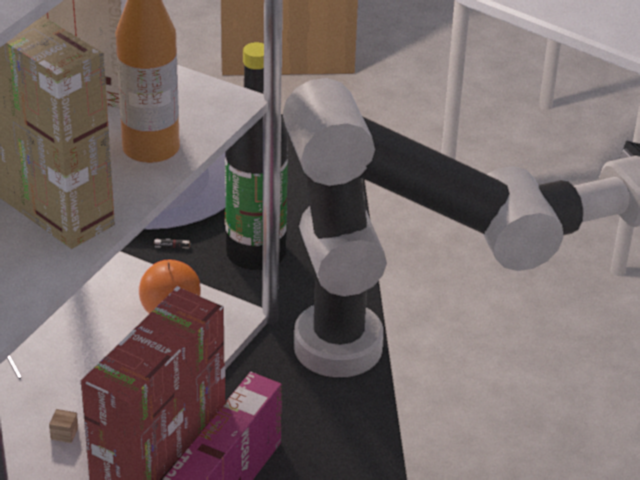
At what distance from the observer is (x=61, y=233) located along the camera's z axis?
1.620 metres

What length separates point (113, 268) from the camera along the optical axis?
2082 mm

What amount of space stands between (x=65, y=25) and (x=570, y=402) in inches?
53.29

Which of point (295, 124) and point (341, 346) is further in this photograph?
point (341, 346)

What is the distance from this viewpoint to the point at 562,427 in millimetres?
2772

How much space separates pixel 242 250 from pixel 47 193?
515mm

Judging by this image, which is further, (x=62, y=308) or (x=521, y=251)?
(x=62, y=308)

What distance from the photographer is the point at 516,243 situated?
5.926 ft

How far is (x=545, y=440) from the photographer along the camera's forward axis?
274.8 cm

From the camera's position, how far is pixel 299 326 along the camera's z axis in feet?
6.473

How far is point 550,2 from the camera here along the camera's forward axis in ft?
9.623

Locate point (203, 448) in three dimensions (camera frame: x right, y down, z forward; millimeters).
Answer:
(-120, 215, 1738)

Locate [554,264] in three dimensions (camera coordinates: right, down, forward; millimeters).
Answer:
(432, 45, 3099)

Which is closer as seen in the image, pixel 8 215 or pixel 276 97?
pixel 8 215

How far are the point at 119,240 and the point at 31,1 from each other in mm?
323

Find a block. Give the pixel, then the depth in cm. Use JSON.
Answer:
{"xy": [63, 426], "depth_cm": 183.4}

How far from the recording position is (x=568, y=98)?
3.524 metres

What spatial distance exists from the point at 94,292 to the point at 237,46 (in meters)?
1.539
